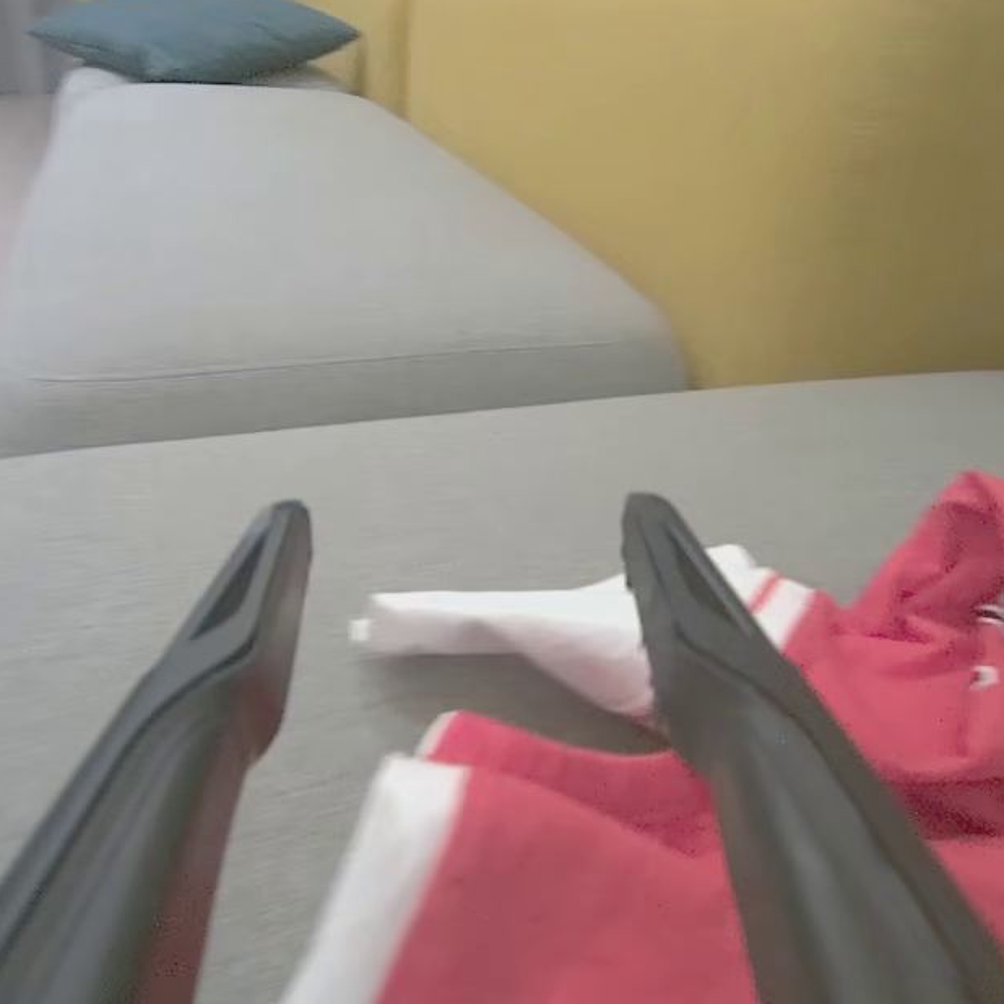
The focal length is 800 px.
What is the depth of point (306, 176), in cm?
87.3
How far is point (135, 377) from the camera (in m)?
0.524
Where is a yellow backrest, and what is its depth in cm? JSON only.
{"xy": [791, 80], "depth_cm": 58.9}
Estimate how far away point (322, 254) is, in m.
0.655
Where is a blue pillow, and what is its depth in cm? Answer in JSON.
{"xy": [207, 31], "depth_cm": 145.0}
